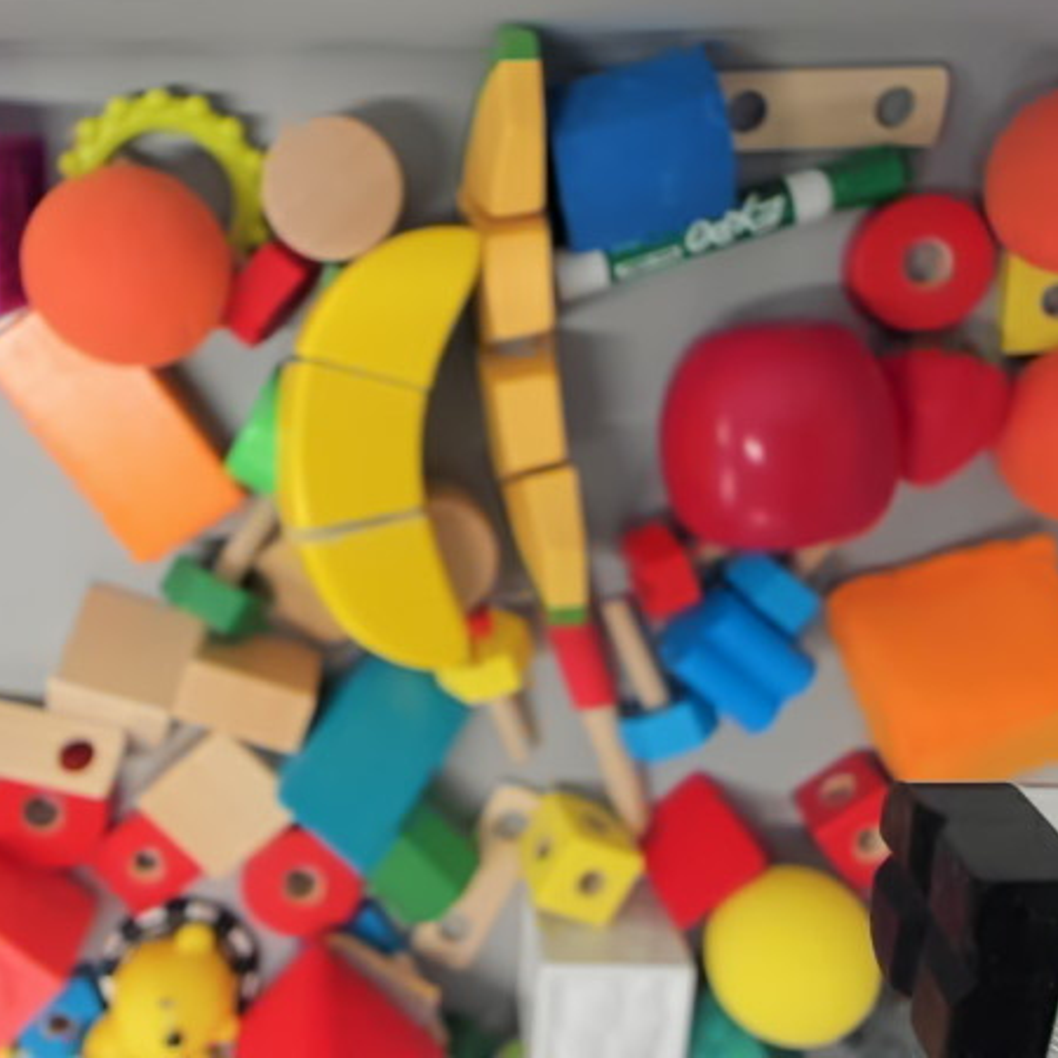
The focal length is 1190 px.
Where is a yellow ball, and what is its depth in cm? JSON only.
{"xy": [791, 953], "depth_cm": 42.8}
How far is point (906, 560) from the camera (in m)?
0.45
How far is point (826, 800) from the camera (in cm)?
46.1
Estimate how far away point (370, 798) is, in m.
0.42
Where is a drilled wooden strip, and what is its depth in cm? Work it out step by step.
Location: (842, 106)
Opposite edges: (835, 67), (838, 149)
Apparent span = √((838 - 835)² + (149 - 67)²) = 82 px
Physical span ≈ 2.6 cm
Depth = focal length · physical span / apparent span = 1190 · 2.6 / 82 = 37.7 cm
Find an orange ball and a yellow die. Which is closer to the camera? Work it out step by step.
Orange ball: at (125, 264), depth ≈ 34.3 cm
Yellow die: at (584, 854), depth ≈ 43.5 cm
Compare the depths: 34.3 < 43.5
Closer: orange ball
